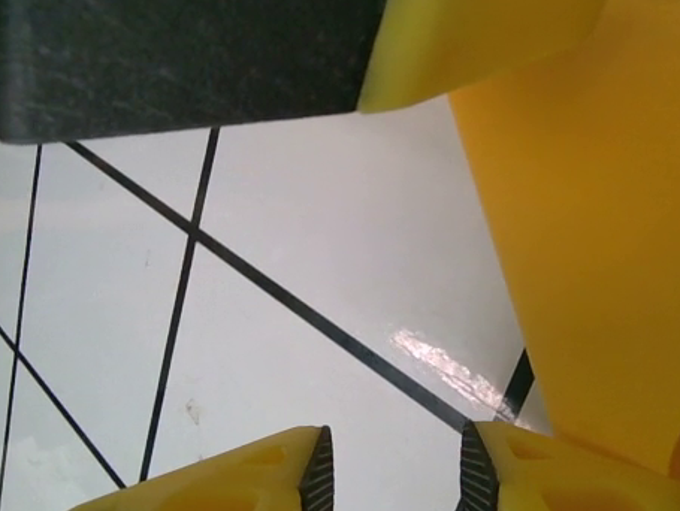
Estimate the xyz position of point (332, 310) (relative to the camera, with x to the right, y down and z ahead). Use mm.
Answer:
(-1, 12, 135)

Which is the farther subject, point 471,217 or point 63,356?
point 63,356

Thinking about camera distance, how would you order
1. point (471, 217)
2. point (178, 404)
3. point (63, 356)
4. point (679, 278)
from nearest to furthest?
point (679, 278) < point (471, 217) < point (178, 404) < point (63, 356)

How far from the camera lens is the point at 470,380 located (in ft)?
0.369

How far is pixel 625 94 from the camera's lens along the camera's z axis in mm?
88

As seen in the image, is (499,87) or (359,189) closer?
(499,87)

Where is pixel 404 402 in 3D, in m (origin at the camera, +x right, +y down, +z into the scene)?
(0.014, 0.031, 0.124)

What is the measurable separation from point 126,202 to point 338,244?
0.296 ft

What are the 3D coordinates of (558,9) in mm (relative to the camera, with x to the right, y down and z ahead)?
(25, -29, 66)

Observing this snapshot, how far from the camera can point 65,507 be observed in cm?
24.3

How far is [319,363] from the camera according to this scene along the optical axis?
14.0 cm

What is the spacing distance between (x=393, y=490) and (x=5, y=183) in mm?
212

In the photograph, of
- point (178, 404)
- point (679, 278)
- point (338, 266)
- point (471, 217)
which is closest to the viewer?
point (679, 278)

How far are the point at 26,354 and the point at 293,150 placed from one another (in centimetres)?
17.9

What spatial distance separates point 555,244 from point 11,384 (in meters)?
0.255

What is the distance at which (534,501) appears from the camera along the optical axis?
0.213ft

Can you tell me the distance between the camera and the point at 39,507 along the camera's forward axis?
0.853 feet

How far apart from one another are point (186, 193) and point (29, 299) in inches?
4.72

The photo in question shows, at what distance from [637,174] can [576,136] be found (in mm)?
12

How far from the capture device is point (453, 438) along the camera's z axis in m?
0.117

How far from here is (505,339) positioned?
10.7cm

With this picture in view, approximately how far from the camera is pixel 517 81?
9.9 cm

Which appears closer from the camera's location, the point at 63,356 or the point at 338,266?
the point at 338,266
